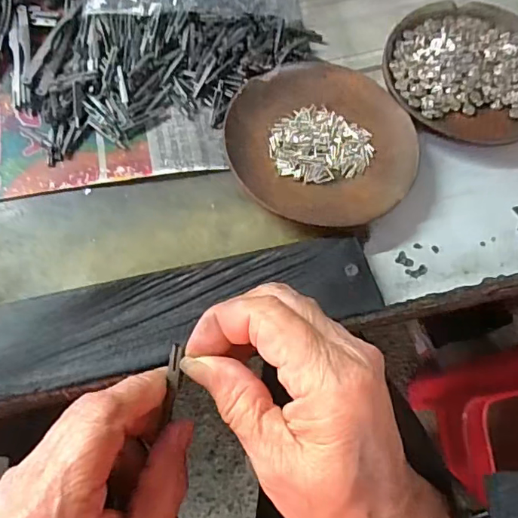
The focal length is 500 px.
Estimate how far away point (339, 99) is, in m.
0.302
